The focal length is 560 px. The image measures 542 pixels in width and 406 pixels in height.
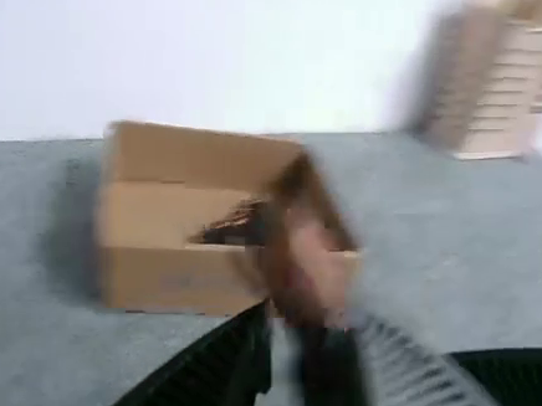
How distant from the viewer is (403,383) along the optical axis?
9.6cm

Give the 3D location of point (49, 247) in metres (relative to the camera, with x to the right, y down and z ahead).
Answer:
(-0.131, 0.027, 0.342)

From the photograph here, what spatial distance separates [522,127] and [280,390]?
46.7cm

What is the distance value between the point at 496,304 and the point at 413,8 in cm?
31.0

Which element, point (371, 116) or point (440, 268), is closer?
point (440, 268)

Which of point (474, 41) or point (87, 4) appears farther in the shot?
point (474, 41)

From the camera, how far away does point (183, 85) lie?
19.66 inches

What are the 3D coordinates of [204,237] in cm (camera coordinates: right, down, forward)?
(-4.5, 2.4, 38.0)

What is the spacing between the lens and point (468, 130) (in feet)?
1.955

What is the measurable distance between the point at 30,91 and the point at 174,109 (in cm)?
11.6

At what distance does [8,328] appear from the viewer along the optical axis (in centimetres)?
28.7

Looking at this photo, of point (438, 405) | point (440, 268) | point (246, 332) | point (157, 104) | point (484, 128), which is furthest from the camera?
point (484, 128)

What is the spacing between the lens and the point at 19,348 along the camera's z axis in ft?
0.912

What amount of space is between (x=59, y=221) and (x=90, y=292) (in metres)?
0.069

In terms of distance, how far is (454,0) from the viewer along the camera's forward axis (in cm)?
56.5

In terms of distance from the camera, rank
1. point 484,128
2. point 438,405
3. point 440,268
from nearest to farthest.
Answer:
point 438,405 < point 440,268 < point 484,128

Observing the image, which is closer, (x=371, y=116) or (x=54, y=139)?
(x=54, y=139)

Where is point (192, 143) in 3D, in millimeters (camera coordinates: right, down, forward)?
(-60, -45, 435)

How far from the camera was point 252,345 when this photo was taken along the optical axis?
114mm

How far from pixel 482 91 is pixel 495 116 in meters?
0.036

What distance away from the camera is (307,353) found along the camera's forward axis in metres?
0.115

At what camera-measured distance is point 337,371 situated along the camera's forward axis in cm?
11.0

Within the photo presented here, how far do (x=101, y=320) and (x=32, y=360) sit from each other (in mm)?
39
